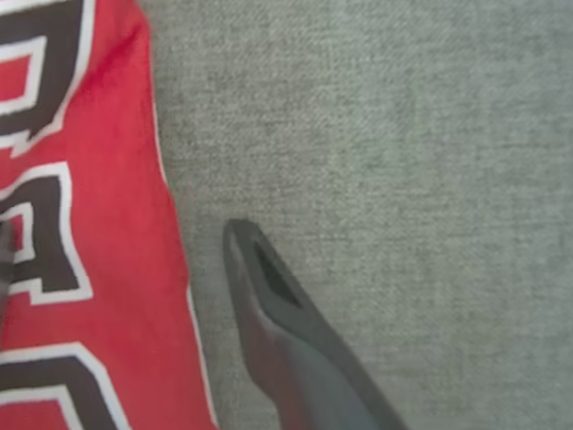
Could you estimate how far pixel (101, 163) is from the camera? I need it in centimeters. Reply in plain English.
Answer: In this image, the depth of pixel (101, 163) is roughly 8.8 cm.
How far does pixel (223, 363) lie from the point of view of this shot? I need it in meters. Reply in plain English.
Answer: Pixel (223, 363) is at a depth of 0.103 m.
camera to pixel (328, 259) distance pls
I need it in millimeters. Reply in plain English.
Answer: Seen from the camera, pixel (328, 259) lies at a depth of 103 mm.
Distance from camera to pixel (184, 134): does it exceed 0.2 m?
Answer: no
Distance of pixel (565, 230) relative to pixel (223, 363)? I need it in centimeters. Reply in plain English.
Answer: Taking depth into account, pixel (223, 363) and pixel (565, 230) are 6.4 cm apart.
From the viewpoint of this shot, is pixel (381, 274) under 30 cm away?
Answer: yes
